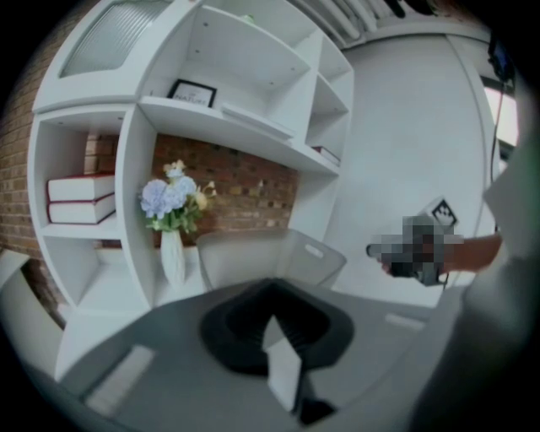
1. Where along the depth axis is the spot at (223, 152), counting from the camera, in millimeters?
500
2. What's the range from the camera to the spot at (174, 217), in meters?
0.28
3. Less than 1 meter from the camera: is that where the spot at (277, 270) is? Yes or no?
yes
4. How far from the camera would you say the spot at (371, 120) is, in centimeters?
62
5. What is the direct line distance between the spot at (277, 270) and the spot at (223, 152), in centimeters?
57
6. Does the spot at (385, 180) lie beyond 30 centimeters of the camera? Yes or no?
yes
